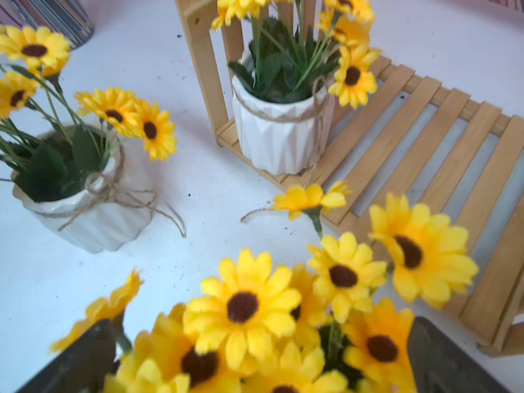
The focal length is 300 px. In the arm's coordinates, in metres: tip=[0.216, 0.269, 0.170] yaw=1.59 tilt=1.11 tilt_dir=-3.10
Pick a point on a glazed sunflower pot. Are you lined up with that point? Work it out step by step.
Glazed sunflower pot: at (106, 225)
Spot straight below the gripper: (274, 376)
Gap right in the picture ≈ -0.138 m
Gap up in the picture ≈ 0.096 m
Picture right, in the arm's axes = (cos(yaw), sin(yaw)) = (cos(1.59), sin(1.59)) = (-0.019, 1.000)
Picture up, in the arm's axes = (-sin(yaw), cos(yaw)) = (-1.000, -0.019)
Move = gap right × picture right + gap up × picture up = -0.138 × (-0.019, 1.000) + 0.096 × (-1.000, -0.019) = (-0.093, -0.140) m
Goal = tip + move = (0.216, 0.269) + (-0.093, -0.140) = (0.123, 0.129) m
Distance to move = √((-0.093)² + (-0.140)²) = 0.168 m
Lined up (within 0.02 m)? 0.168 ≥ 0.02, so no
